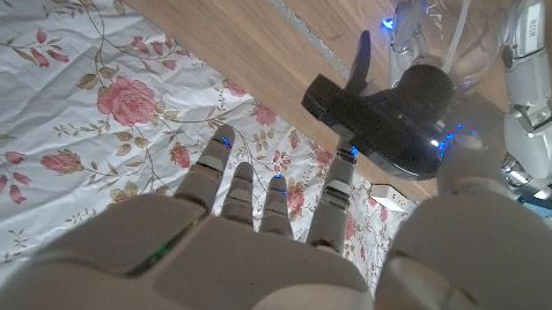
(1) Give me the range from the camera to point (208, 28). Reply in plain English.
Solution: The depth is 47.0 cm.
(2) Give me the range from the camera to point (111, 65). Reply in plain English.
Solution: I'd estimate 49.2 cm.
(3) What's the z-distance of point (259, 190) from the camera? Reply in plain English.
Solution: About 59.9 cm from the camera.
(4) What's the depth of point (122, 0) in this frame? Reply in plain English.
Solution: It's 50.0 cm away.
